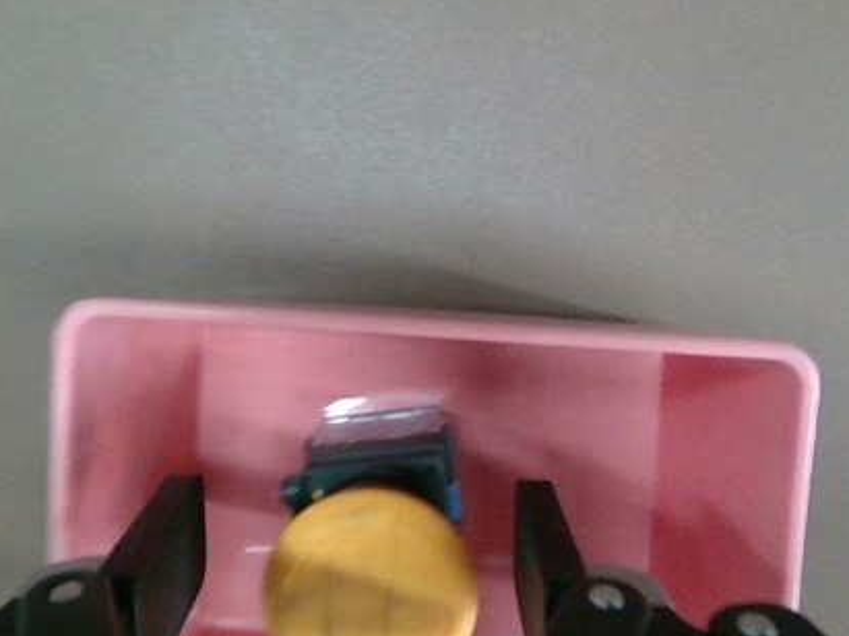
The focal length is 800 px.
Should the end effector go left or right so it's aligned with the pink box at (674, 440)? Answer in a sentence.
Measured against the claw, the pink box at (674, 440) lies right.
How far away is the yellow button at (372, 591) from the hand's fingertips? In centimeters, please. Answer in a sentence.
The distance from the fingertips to the yellow button at (372, 591) is 2.5cm.
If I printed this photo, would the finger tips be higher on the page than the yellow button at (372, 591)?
Yes.
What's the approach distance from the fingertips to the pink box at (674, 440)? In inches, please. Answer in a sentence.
For the fingertips to be even with the pink box at (674, 440), the arm must advance 1.8in.
